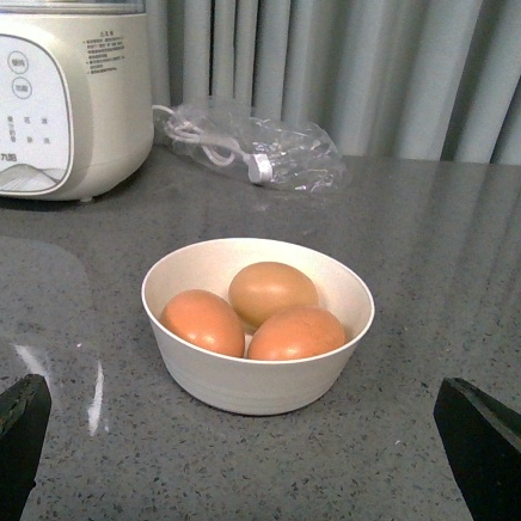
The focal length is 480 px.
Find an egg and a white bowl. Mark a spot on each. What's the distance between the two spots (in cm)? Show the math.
Egg: at (196, 313), depth ≈ 24.0 cm
White bowl: at (236, 385), depth ≈ 21.8 cm
Difference in the image plane ≈ 3.6 cm
Depth difference = 24.0 - 21.8 = 2.2 cm
Straight-line distance = sqrt(difference in the image plane^2 + depth difference^2) = sqrt(3.6^2 + 2.2^2) = 4.2 cm
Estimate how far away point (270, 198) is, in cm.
49.8
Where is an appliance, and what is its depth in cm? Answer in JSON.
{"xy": [29, 86], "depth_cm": 38.0}
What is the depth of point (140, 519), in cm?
19.0
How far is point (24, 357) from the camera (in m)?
0.27
